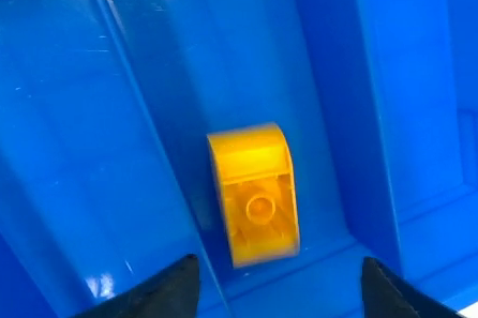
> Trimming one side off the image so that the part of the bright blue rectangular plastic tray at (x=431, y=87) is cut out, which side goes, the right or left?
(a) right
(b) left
a
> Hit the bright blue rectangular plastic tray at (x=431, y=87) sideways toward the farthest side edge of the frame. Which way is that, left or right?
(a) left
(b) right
a
